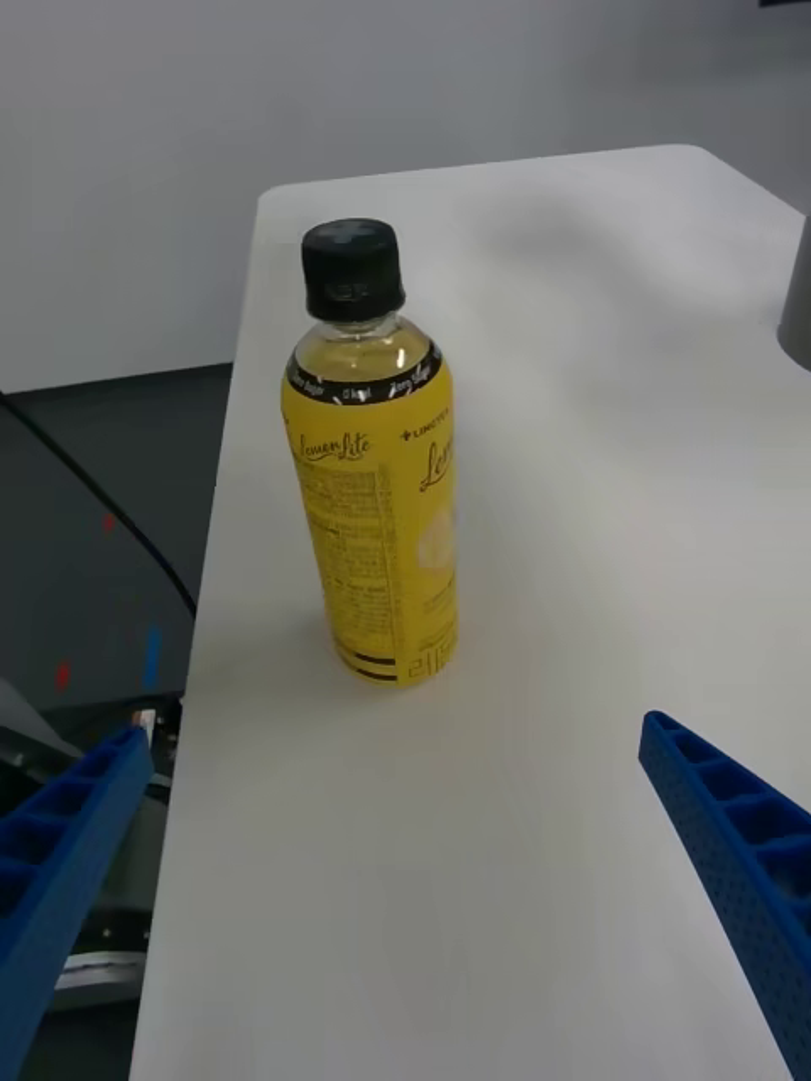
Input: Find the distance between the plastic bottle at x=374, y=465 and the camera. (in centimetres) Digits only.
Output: 22.7
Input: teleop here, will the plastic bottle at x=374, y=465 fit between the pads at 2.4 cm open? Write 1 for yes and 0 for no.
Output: 0
